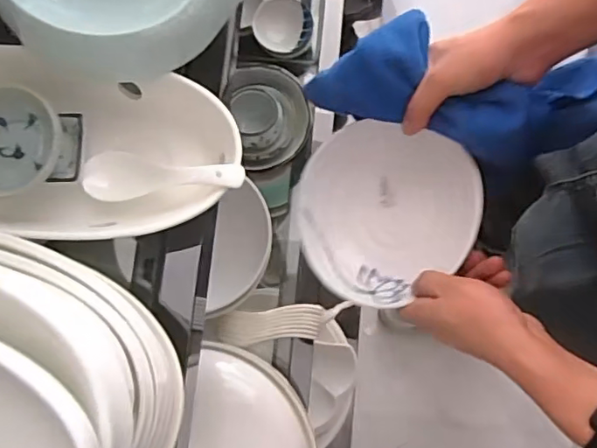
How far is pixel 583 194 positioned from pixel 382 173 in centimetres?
22.4

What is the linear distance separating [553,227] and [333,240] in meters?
0.272

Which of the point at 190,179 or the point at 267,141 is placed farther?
the point at 267,141

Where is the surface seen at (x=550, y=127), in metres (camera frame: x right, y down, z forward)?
(0.217, -0.083, 0.475)

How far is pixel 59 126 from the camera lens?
0.431 m

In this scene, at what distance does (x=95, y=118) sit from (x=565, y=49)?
382mm

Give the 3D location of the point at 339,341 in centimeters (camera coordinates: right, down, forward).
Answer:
(7.9, 22.4, 105.9)

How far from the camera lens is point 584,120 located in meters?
0.484

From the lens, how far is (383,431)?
1352 mm

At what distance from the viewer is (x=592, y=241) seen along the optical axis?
55.8 centimetres

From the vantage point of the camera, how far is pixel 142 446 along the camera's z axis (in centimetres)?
34.3

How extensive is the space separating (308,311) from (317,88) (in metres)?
0.340

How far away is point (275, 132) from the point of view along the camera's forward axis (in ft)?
2.462

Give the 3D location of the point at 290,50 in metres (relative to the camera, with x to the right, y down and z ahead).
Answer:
(-0.011, -0.251, 0.806)

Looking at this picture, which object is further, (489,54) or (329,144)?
(329,144)

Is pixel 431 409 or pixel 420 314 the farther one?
pixel 431 409

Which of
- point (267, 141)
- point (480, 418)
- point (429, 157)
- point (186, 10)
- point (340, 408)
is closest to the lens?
point (186, 10)

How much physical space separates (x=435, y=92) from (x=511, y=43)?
0.070 metres

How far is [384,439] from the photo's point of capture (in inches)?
52.99

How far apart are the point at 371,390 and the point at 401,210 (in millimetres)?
934

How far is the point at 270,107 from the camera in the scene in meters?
0.763

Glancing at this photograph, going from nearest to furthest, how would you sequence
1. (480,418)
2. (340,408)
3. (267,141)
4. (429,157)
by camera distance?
(429,157)
(267,141)
(340,408)
(480,418)

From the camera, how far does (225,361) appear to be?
25.82 inches
